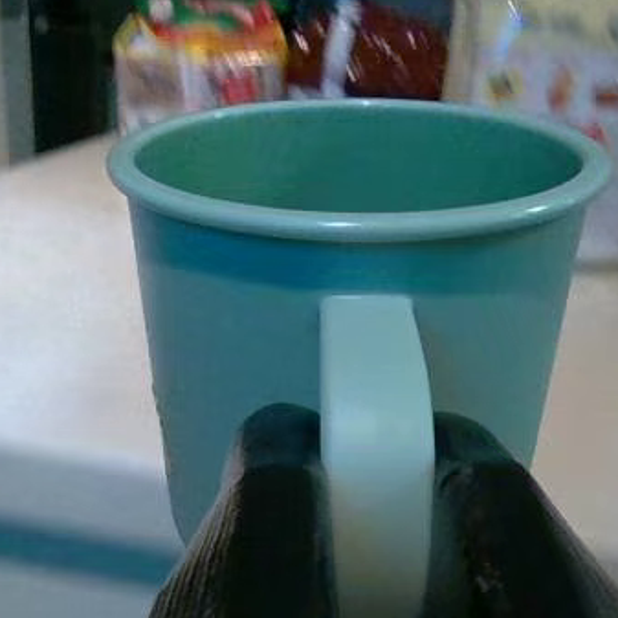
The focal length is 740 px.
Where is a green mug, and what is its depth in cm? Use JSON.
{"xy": [358, 259], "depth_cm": 9.6}
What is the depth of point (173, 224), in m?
0.107
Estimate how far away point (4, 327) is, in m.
0.360
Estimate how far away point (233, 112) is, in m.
0.155
